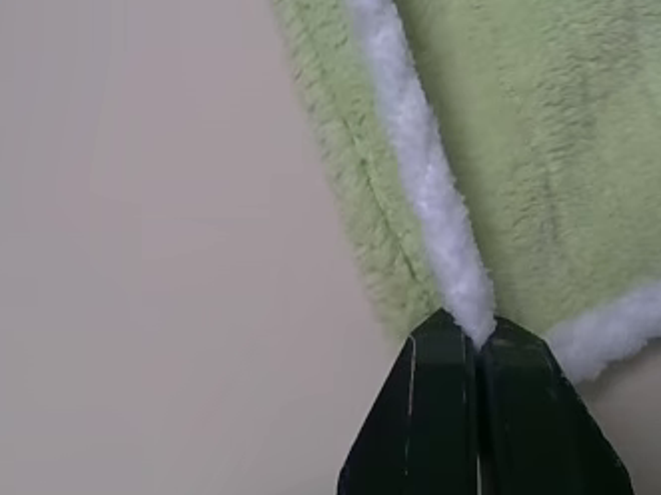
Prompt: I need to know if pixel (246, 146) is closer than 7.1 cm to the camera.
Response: No

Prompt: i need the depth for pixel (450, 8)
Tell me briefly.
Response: It's roughly 14.4 cm from the lens.

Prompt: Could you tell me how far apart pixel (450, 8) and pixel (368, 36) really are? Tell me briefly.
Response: It's about 1.8 cm.

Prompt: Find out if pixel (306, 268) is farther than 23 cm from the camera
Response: No

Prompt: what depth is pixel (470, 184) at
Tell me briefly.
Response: 14.1 cm or so.

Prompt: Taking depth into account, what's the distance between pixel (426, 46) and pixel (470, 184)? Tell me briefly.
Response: About 2.7 cm apart.

